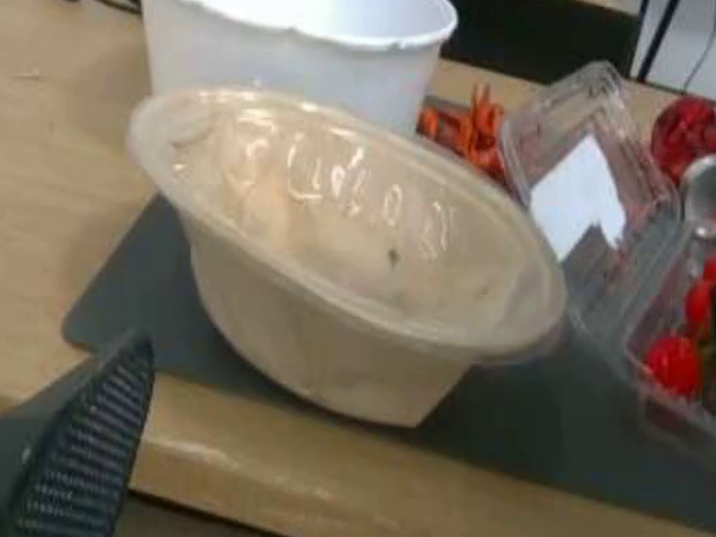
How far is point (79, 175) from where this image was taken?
15.56 inches

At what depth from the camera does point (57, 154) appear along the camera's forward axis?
0.410 metres

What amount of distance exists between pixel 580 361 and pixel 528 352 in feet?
0.405

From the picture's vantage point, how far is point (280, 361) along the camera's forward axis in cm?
27.3

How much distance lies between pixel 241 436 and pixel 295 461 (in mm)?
23

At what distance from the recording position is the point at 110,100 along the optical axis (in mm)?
479

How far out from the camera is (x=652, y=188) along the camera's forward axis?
44.7 centimetres

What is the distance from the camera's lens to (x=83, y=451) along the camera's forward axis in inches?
3.83

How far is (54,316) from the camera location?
302 millimetres

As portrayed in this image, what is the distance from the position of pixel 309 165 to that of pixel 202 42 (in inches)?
3.23

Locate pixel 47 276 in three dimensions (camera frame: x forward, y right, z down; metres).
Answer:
(0.321, -0.146, 0.003)

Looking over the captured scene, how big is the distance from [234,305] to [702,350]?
235mm

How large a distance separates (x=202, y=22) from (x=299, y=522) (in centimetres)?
21.1

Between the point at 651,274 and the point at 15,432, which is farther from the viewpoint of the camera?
the point at 651,274

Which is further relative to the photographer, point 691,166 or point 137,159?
point 691,166

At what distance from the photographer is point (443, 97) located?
0.626m

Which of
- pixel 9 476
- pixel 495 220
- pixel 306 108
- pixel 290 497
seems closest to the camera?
pixel 9 476

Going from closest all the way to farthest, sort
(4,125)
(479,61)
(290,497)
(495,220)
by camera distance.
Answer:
(290,497) → (495,220) → (4,125) → (479,61)

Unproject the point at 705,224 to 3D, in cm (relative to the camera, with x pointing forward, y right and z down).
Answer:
(49.0, 25.7, -2.4)

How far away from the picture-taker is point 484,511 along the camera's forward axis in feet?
0.869

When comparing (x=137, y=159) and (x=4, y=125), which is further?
(x=4, y=125)

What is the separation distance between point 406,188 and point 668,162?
0.299 metres

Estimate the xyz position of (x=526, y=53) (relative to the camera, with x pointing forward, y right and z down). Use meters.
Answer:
(0.711, 0.180, -0.171)
